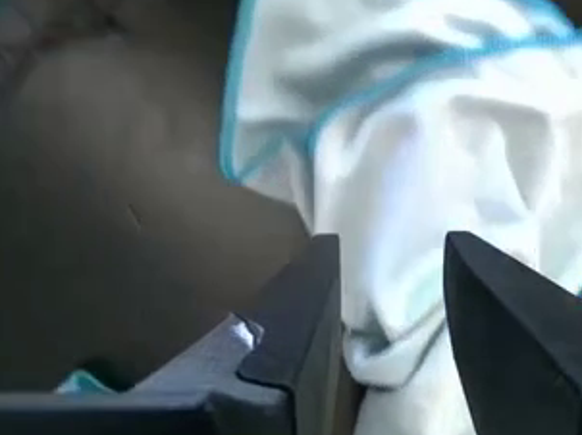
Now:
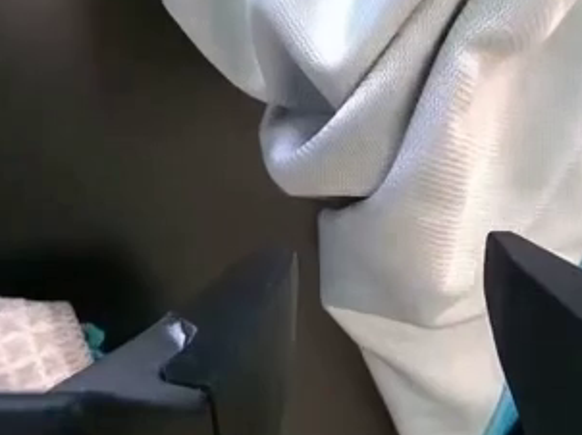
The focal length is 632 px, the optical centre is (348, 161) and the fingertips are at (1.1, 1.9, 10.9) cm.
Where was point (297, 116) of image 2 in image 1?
[366, 335]
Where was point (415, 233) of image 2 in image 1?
[421, 413]
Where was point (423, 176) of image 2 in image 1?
[431, 383]
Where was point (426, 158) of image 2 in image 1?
[434, 374]
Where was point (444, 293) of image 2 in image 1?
out of view
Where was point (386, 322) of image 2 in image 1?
out of view
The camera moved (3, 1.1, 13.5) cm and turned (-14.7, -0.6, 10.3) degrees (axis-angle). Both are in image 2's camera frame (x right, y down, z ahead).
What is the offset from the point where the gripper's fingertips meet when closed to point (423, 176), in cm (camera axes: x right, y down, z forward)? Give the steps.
In image 1: (431, 383)
Lens distortion: small, but there's too little parallax to triangulate reliably
Depth by eye ≈ 12.3 cm
Right of the camera = (x − centre x) × depth ÷ focal length = (423 − 348) × 12.3 ÷ 632 = 1.5 cm
Down from the camera = (y − centre y) × depth ÷ focal length = (176 − 161) × 12.3 ÷ 632 = 0.3 cm
Offset = (right, down, depth) − fingertips = (1.5, 0.3, 12.3) − (1.1, 1.9, 10.9) = (0.4, -1.6, 1.4) cm
Would the fingertips close on that exact spot? no
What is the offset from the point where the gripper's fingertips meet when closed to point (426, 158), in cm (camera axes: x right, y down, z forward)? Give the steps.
In image 1: (434, 374)
Lens distortion: small, but there's too little parallax to triangulate reliably
Depth by eye ≈ 12.1 cm
Right of the camera = (x − centre x) × depth ÷ focal length = (426 − 348) × 12.1 ÷ 632 = 1.5 cm
Down from the camera = (y − centre y) × depth ÷ focal length = (158 − 161) × 12.1 ÷ 632 = -0.1 cm
Offset = (right, down, depth) − fingertips = (1.5, -0.1, 12.1) − (1.1, 1.9, 10.9) = (0.4, -2.0, 1.2) cm
Would the fingertips close on that exact spot? no
